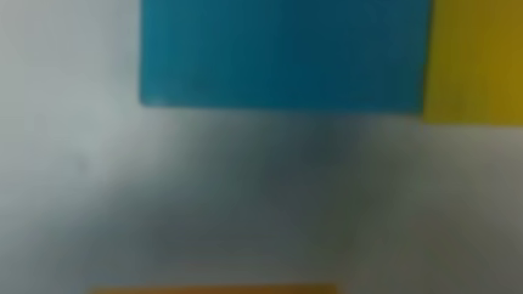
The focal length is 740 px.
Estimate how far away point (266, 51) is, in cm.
10.6
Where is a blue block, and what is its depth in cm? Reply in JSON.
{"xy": [279, 9], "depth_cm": 10.5}
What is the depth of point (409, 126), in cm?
15.0
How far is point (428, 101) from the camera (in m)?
0.106
